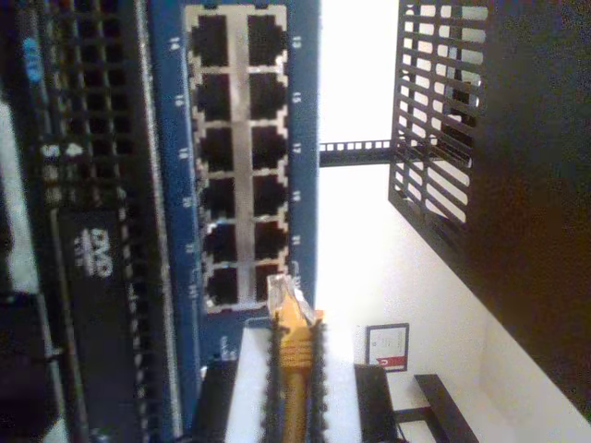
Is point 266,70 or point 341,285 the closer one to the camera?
point 266,70

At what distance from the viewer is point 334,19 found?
138.4 centimetres

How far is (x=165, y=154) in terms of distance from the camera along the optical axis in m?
0.151

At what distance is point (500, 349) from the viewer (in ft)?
6.485

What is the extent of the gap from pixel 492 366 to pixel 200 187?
6.800ft

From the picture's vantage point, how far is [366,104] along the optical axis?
4.839 feet

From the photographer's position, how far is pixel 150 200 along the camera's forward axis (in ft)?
0.488

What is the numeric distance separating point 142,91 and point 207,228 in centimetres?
4.3

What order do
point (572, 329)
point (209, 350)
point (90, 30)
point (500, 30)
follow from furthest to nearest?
point (500, 30) > point (572, 329) > point (209, 350) > point (90, 30)

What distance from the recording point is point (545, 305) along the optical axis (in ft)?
1.051

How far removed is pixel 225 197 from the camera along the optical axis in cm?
16.0

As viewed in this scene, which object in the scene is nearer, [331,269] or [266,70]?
[266,70]

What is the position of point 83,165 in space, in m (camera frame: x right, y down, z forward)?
(-0.054, -0.013, 0.141)

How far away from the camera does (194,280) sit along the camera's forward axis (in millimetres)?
166

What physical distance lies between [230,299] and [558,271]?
0.210 m

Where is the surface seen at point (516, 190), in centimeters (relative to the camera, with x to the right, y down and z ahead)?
(13.0, -1.8, 34.3)

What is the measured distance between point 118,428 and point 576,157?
0.801ft

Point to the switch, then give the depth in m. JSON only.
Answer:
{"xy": [186, 184], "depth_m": 0.156}
